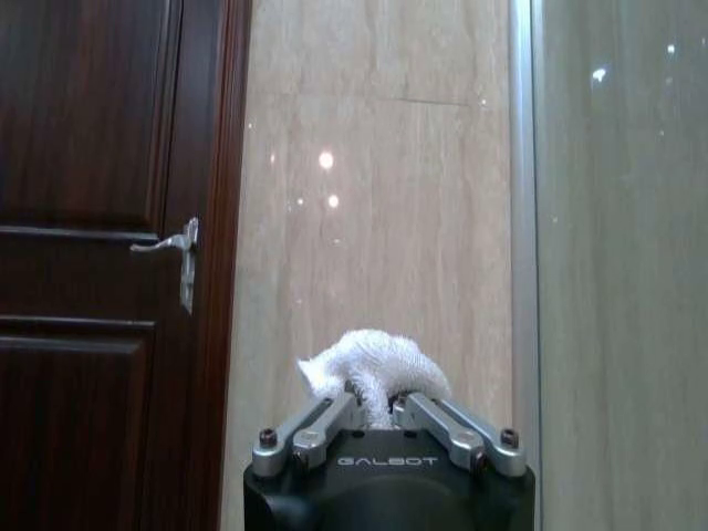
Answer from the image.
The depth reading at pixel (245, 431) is 61.6cm.
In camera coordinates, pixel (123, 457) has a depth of 69.6cm.
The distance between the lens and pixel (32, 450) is 68.9cm.
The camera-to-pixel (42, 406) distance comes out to 69.7cm.
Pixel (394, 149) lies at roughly 68.3cm from the camera.
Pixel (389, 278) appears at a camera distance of 65.6cm.
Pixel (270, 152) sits 67.1cm from the camera.
